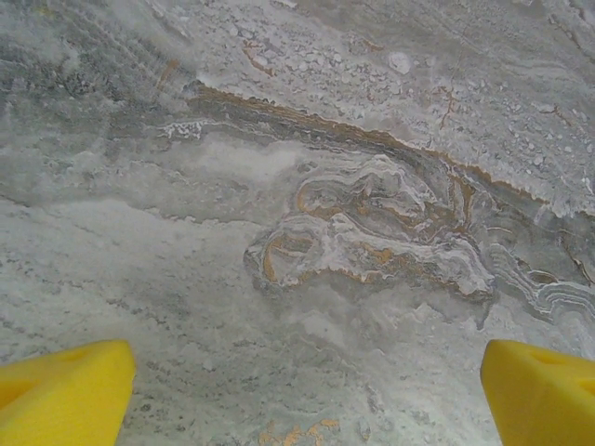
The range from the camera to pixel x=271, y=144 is 133 millimeters.
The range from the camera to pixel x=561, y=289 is 165 millimeters.
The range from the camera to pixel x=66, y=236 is 108 millimeters.
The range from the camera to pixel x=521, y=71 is 179 millimeters.
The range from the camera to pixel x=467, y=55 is 170 millimeters.
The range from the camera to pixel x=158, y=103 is 123 millimeters.
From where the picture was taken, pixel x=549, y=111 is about 181 millimeters away.
